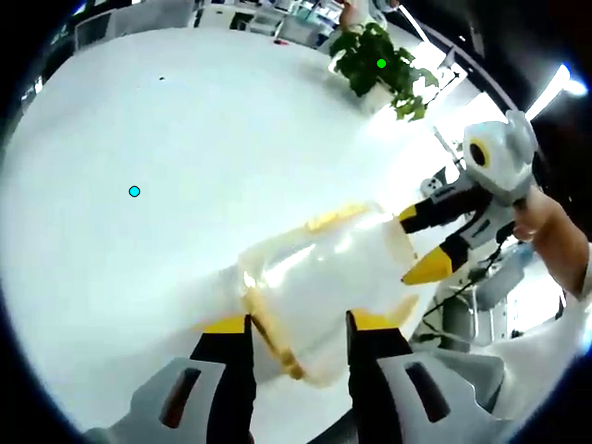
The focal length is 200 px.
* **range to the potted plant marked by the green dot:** 36 cm
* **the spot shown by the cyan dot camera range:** 15 cm
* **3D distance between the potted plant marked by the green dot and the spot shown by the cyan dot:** 60 cm
